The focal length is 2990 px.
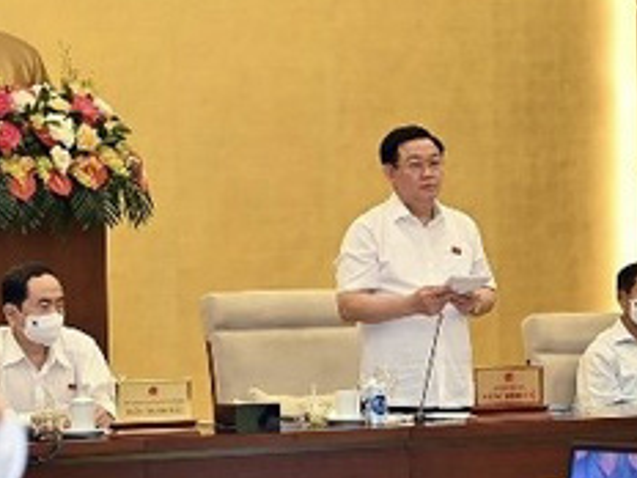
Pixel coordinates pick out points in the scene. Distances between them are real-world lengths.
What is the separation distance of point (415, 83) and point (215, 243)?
3.18 feet

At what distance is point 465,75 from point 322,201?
0.72 m

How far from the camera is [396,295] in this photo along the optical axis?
27.6 feet

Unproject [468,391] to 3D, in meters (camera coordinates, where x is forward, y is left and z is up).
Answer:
(8.66, -0.43, -0.44)

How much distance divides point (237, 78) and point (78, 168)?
1.77 metres

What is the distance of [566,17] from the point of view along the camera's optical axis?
36.1 ft

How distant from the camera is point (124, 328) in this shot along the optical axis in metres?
10.2

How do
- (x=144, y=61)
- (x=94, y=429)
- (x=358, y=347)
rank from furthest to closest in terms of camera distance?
(x=144, y=61) > (x=358, y=347) > (x=94, y=429)

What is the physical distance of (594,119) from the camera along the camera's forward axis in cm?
1105

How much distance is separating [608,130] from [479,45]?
621mm

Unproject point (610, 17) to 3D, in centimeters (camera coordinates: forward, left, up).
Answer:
(1108, -109, 82)

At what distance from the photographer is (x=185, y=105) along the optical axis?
10.3m

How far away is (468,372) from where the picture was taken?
8664 mm

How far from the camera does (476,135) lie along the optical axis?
10835mm

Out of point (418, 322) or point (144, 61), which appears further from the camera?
point (144, 61)

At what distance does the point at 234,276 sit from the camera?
10.4m

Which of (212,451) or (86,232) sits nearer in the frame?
(212,451)

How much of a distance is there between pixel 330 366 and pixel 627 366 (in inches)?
33.4

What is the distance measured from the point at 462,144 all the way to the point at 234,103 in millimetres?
902

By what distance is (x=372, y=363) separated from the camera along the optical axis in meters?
8.65

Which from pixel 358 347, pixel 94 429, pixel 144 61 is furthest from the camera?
pixel 144 61

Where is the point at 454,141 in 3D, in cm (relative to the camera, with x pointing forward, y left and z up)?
(1078, -49, 35)
